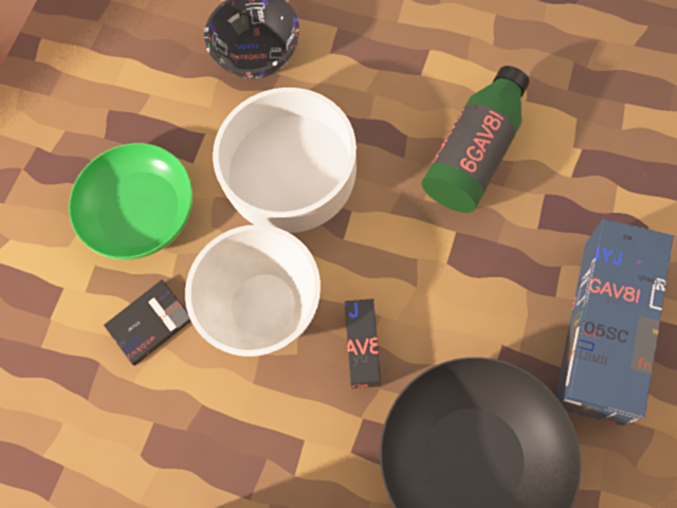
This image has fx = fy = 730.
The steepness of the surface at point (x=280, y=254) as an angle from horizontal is 64°.
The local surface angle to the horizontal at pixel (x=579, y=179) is 0°.
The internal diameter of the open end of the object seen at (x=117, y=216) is 10.8 cm.
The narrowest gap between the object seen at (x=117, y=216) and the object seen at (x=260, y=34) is 9.3 cm.
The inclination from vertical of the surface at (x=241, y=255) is 26°.
